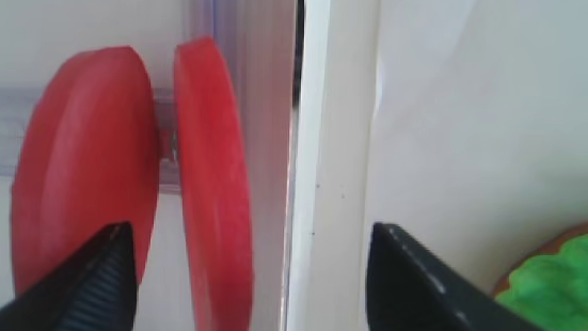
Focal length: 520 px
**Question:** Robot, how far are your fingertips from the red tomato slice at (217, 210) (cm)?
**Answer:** 2.5

